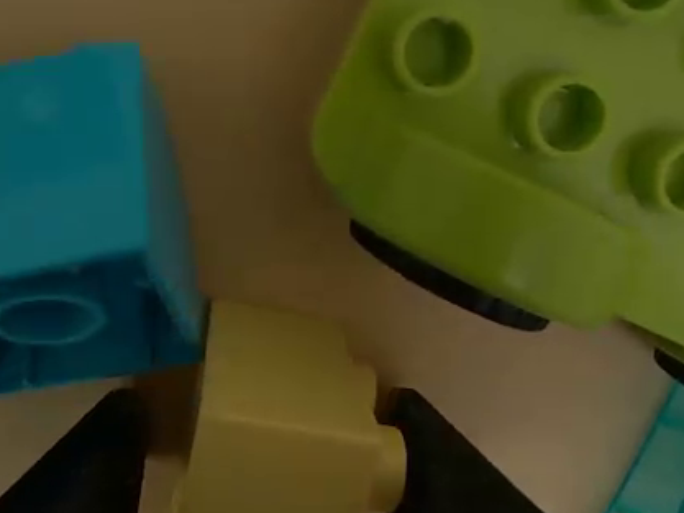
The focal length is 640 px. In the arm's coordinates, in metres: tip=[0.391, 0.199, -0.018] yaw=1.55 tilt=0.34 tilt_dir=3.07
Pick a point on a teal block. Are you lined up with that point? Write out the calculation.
Teal block: at (25, 205)
Going straight down, the gripper lands at: (261, 425)
Offset right in the picture ≈ -0.024 m
Offset up in the picture ≈ 0.037 m
Picture right, in the arm's axes = (cos(yaw), sin(yaw)) = (cos(1.55), sin(1.55)) = (0.021, 1.000)
Picture up, in the arm's axes = (-sin(yaw), cos(yaw)) = (-1.000, 0.021)
Move = offset right · picture right + offset up · picture up = -0.024 · (0.021, 1.000) + 0.037 · (-1.000, 0.021) = (-0.038, -0.023) m
Target = tip + move = (0.391, 0.199) + (-0.038, -0.023) = (0.353, 0.176) m
Length of the move = √((-0.038)² + (-0.023)²) = 0.044 m
Lined up (within 0.02 m)? 0.044 ≥ 0.02, so no
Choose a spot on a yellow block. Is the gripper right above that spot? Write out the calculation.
Yellow block: at (278, 466)
Going straight down, the gripper lands at: (261, 425)
Offset right in the picture ≈ 0.001 m
Offset up in the picture ≈ 0.006 m, after correcting for the viewing angle (in raw pixels, the point is below the landing spot)
Picture right, in the arm's axes = (cos(yaw), sin(yaw)) = (cos(1.55), sin(1.55)) = (0.021, 1.000)
Picture up, in the arm's axes = (-sin(yaw), cos(yaw)) = (-1.000, 0.021)
Move = offset right · picture right + offset up · picture up = 0.001 · (0.021, 1.000) + 0.006 · (-1.000, 0.021) = (-0.006, 0.001) m
Target = tip + move = (0.391, 0.199) + (-0.006, 0.001) = (0.385, 0.200) m
Length of the move = √((-0.006)² + 0.001²) = 0.006 m
Lined up (within 0.02 m)? 0.006 < 0.02, so yes
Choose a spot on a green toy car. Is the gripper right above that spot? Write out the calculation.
Green toy car: at (540, 107)
Going straight down, the gripper lands at: (261, 425)
Offset right in the picture ≈ 0.029 m
Offset up in the picture ≈ 0.046 m
Picture right, in the arm's axes = (cos(yaw), sin(yaw)) = (cos(1.55), sin(1.55)) = (0.021, 1.000)
Picture up, in the arm's axes = (-sin(yaw), cos(yaw)) = (-1.000, 0.021)
Move = offset right · picture right + offset up · picture up = 0.029 · (0.021, 1.000) + 0.046 · (-1.000, 0.021) = (-0.045, 0.030) m
Target = tip + move = (0.391, 0.199) + (-0.045, 0.030) = (0.346, 0.229) m
Length of the move = √((-0.045)² + 0.030²) = 0.054 m
Lined up (within 0.02 m)? 0.054 ≥ 0.02, so no
